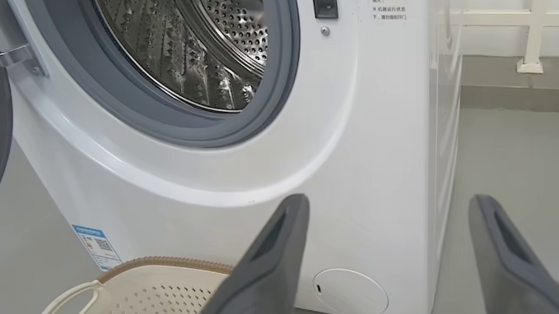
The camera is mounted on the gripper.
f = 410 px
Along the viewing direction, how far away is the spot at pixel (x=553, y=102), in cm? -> 94.5
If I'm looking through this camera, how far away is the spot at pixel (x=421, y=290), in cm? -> 47.4
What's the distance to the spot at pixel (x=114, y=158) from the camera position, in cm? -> 58.9
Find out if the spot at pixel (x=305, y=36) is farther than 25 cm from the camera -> yes
